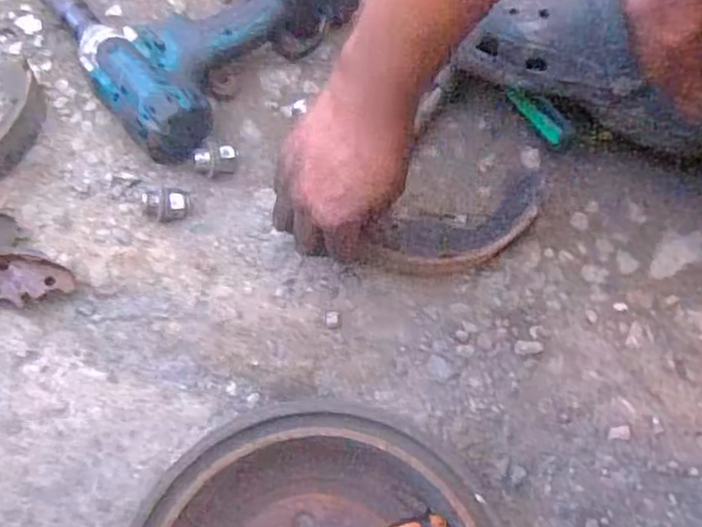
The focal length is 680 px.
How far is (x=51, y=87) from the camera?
576 millimetres

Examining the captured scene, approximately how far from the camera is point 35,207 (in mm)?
532

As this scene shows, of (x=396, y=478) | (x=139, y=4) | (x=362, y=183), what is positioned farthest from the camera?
(x=139, y=4)

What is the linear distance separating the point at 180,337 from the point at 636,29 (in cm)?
40.0

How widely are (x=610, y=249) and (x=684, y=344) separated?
0.089 meters

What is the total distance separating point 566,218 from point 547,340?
0.104 metres

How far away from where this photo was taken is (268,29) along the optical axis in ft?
1.831

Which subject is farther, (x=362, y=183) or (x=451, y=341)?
(x=451, y=341)

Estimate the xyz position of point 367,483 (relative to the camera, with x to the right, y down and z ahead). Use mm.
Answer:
(11, 149, 459)

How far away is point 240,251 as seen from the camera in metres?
0.536

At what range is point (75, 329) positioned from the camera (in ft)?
1.637

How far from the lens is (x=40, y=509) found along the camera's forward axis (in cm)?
44.9

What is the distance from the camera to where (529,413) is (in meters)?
0.502

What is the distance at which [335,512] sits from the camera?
1.490 feet

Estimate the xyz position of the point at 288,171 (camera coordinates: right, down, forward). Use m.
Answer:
(-0.041, -0.060, 0.443)

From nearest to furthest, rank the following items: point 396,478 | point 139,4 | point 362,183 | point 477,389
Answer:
point 362,183
point 396,478
point 477,389
point 139,4

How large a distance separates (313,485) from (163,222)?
235 mm

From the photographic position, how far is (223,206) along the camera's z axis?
548 millimetres

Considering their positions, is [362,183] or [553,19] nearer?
[362,183]

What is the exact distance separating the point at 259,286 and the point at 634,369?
0.290 metres

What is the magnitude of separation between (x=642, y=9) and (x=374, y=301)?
0.282 m

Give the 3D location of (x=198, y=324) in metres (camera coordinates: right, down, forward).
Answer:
(-0.115, 0.046, 0.506)

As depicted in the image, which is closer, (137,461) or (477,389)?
(137,461)
